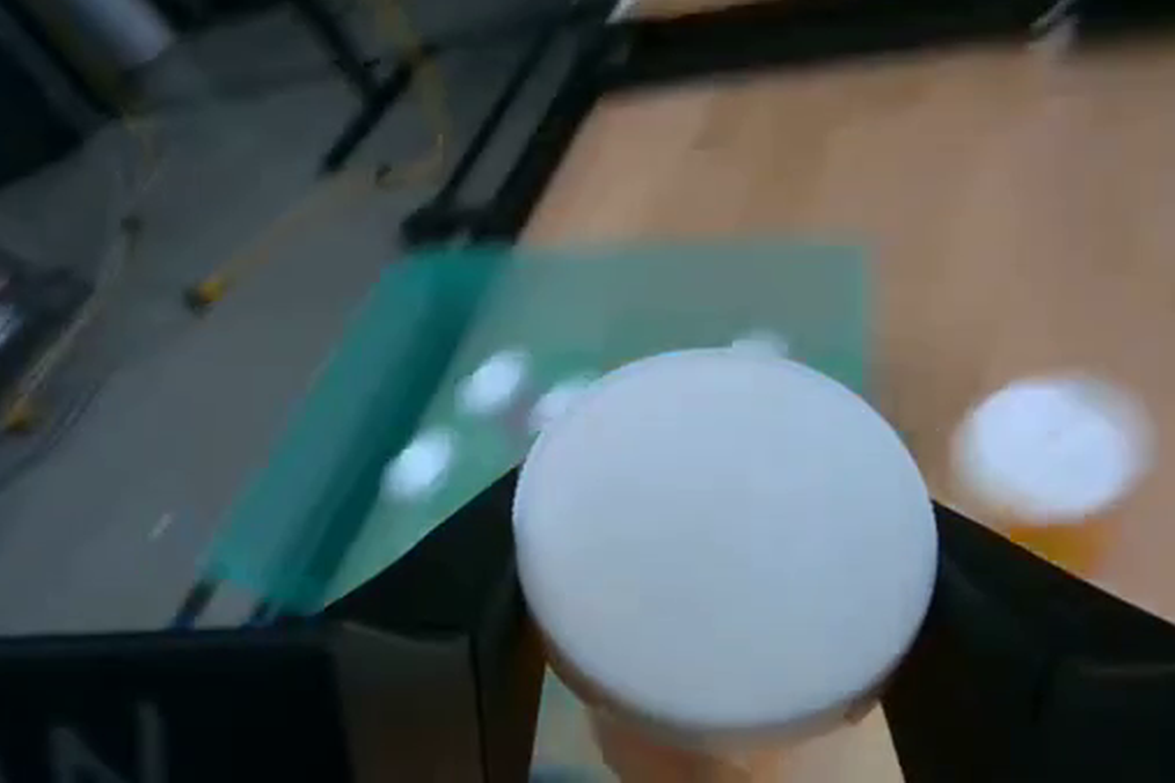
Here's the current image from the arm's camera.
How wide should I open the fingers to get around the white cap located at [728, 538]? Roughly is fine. 4cm
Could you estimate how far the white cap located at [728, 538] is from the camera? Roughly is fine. 7cm
